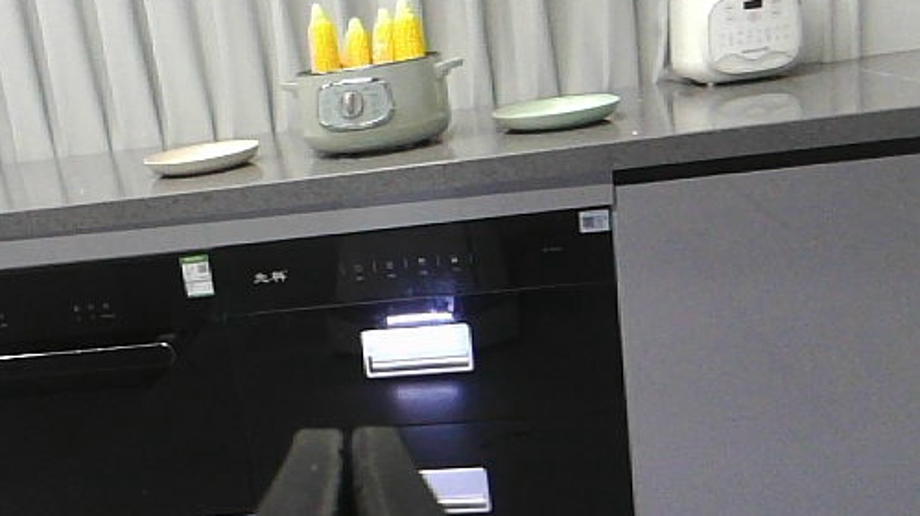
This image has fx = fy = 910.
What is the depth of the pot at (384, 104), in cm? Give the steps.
Physical span ≈ 22.9 cm
Endpoints: (302, 117), (446, 95)
Apparent span = √((446 − 302)² + (117 − 95)²) = 146 px
Distance = focal length × physical span / apparent span = 910 × 22.9 / 146 = 142.7 cm
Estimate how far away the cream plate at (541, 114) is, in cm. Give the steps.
Physical span ≈ 17.8 cm
Endpoints: (497, 120), (616, 105)
Apparent span = √((616 − 497)² + (120 − 105)²) = 120 px
Distance = focal length × physical span / apparent span = 910 × 17.8 / 120 = 135.0 cm
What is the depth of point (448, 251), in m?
1.320
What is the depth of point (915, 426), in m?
1.291
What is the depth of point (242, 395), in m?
1.438
